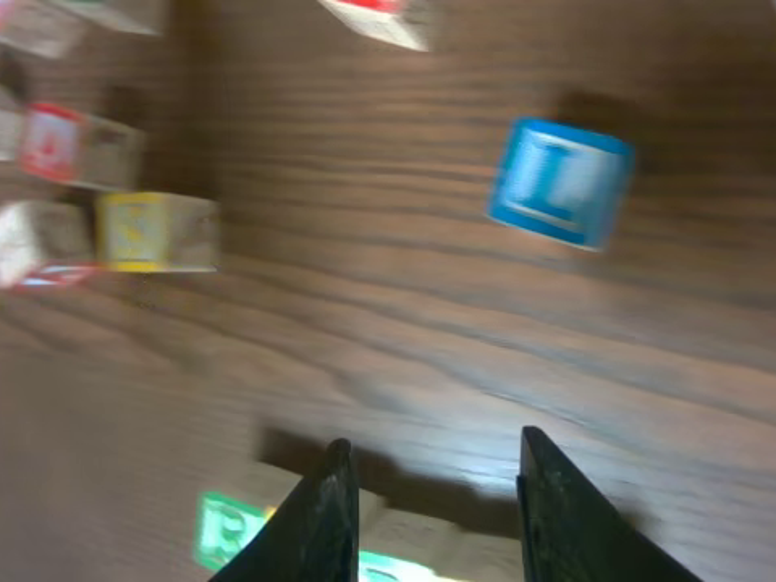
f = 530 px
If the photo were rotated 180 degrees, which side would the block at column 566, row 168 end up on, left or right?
Left.
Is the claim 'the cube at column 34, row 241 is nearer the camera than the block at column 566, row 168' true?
No.
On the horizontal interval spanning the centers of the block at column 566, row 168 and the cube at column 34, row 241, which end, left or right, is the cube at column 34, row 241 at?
Left.
